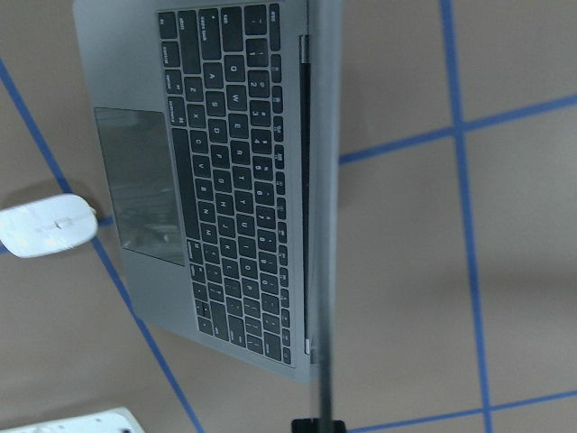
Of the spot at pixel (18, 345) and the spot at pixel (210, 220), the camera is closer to the spot at pixel (210, 220).
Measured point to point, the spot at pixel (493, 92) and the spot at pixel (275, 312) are 29.1 cm apart.
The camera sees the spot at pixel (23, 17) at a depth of 36.9 cm.
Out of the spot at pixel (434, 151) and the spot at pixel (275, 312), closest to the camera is the spot at pixel (275, 312).
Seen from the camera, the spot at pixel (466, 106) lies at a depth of 40.3 cm.
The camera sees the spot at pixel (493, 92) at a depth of 39.9 cm.
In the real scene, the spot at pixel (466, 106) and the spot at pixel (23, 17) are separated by 41.4 cm, point to point.
